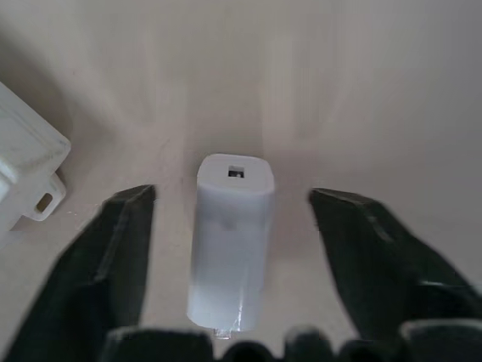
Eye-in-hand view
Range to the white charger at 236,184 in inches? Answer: about 3.9 inches
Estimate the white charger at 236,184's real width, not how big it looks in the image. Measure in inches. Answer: about 0.9 inches
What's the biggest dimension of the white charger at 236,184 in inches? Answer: about 2.4 inches
